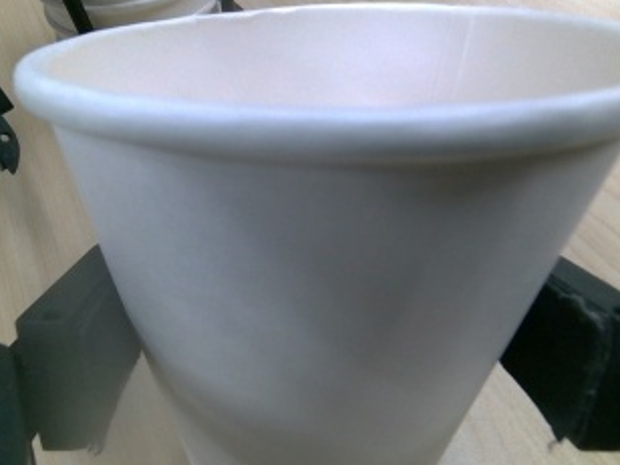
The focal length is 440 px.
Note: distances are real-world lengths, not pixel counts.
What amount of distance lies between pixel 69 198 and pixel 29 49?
126 mm

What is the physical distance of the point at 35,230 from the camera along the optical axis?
0.178m

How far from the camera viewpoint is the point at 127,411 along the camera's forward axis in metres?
0.141

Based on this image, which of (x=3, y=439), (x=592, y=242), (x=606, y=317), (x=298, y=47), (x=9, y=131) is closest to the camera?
(x=3, y=439)

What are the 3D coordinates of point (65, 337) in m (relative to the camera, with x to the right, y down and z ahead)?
(-0.035, 0.015, 0.059)

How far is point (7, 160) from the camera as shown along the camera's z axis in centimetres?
13.4

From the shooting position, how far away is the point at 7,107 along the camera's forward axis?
13.7cm

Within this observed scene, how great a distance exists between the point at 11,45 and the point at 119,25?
12.8 cm

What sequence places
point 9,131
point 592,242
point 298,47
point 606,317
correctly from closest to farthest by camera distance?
point 606,317 → point 298,47 → point 9,131 → point 592,242

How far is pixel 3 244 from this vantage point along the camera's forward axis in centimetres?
17.3

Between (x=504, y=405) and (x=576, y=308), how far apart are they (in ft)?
0.298

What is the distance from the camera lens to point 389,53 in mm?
88

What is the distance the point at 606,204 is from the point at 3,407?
21.2cm

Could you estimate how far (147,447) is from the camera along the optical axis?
13.5 centimetres

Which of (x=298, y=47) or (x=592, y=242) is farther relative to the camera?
(x=592, y=242)

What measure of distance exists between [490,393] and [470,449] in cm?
2.0

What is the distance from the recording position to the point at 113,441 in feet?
0.446

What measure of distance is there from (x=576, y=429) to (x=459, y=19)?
7.1cm

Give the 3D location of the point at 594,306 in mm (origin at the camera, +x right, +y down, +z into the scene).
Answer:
(42, 11, 69)

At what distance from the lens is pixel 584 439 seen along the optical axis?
0.071m

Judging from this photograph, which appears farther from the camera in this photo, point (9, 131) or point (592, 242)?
point (592, 242)

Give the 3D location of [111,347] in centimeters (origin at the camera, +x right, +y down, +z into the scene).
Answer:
(-3.2, 1.9, 6.9)

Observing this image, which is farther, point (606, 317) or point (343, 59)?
point (343, 59)
